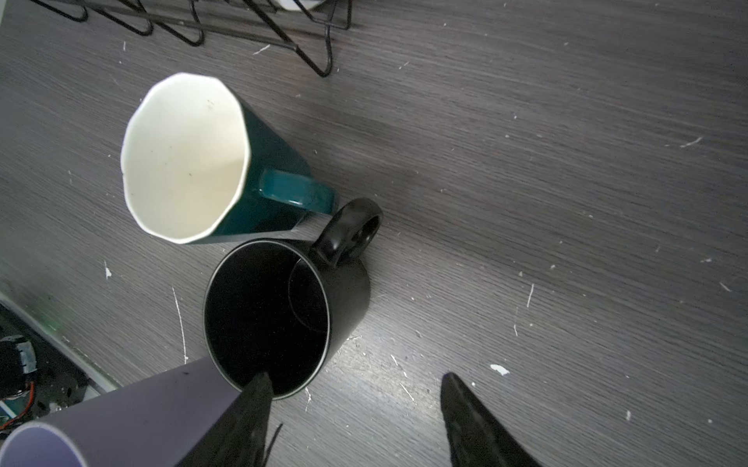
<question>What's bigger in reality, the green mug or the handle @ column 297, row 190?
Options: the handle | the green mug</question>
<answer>the green mug</answer>
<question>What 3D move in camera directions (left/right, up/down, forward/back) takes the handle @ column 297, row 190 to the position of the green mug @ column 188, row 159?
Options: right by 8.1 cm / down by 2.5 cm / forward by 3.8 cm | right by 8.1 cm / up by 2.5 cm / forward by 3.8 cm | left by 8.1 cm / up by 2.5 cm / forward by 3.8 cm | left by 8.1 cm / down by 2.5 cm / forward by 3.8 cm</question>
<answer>left by 8.1 cm / up by 2.5 cm / forward by 3.8 cm</answer>
